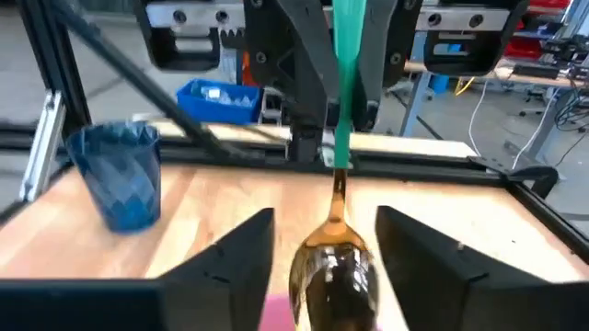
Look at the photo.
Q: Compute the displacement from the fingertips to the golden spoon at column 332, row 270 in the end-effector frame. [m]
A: 0.000 right, 0.004 down and 0.024 back
